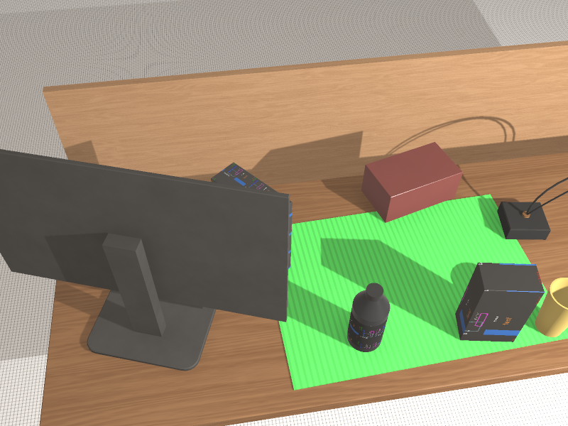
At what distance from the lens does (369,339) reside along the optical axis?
3.470 feet

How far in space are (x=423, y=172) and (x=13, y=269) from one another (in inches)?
33.94

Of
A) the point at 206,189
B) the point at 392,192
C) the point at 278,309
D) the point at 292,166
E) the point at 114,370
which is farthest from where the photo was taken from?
the point at 292,166

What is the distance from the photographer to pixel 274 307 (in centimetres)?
99.0

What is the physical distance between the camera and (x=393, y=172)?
1.29 meters

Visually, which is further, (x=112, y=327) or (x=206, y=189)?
(x=112, y=327)

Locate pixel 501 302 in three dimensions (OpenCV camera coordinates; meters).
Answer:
(0.377, 0.154, 1.006)

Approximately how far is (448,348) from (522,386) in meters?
0.81

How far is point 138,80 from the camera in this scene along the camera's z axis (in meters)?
1.33

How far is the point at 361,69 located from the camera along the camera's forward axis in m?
1.39

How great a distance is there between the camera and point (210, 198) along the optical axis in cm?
80.9

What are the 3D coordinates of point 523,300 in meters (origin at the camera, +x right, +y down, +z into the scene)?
(0.413, 0.151, 1.000)

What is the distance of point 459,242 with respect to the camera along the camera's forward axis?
4.160 ft

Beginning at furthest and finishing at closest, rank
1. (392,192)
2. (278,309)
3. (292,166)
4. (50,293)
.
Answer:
(50,293)
(292,166)
(392,192)
(278,309)

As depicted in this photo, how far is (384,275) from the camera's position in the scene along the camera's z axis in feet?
3.97

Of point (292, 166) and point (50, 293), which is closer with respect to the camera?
point (292, 166)

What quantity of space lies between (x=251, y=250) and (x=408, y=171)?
0.54m

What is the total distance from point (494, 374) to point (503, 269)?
20.9 cm

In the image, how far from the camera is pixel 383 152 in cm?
161.4

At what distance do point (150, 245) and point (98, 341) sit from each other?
0.29 meters

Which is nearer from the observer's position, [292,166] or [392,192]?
[392,192]

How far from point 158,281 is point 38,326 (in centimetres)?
105.9

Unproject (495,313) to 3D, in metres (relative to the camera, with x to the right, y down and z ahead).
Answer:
(0.377, 0.179, 1.034)
